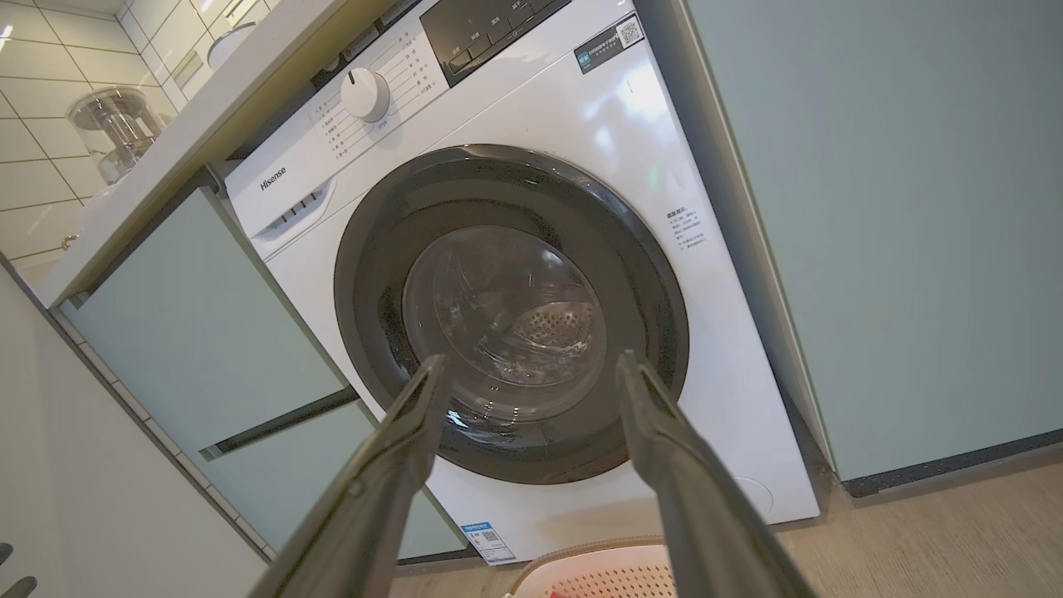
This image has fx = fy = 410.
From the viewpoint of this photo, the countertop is 51.6 centimeters away.
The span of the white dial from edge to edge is 6.1 centimeters.
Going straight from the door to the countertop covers 47.9 centimeters.
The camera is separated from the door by 57.6 centimeters.
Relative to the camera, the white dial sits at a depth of 46.8 centimeters.
